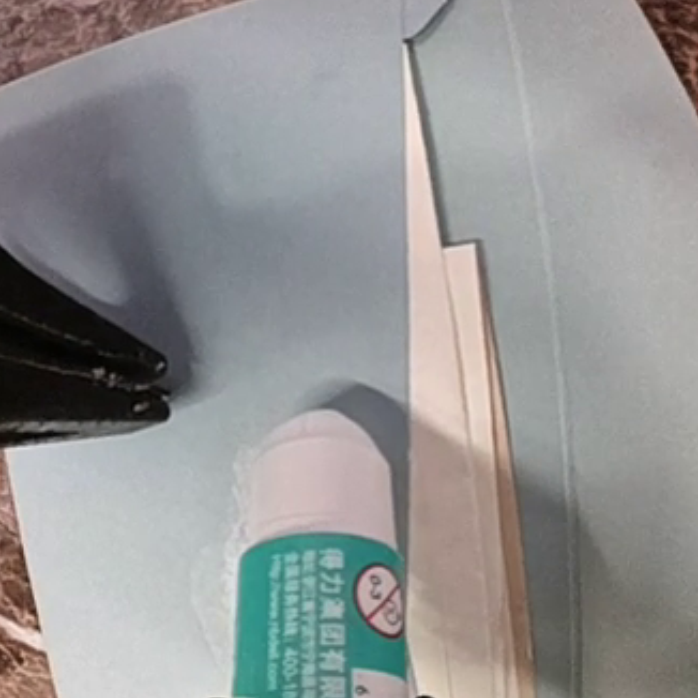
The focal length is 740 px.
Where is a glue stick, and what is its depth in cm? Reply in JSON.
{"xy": [320, 696], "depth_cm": 7.8}
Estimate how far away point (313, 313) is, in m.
0.116
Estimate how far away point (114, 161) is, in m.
0.128
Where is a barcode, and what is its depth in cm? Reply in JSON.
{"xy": [382, 696], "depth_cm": 8.0}
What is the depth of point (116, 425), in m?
0.111
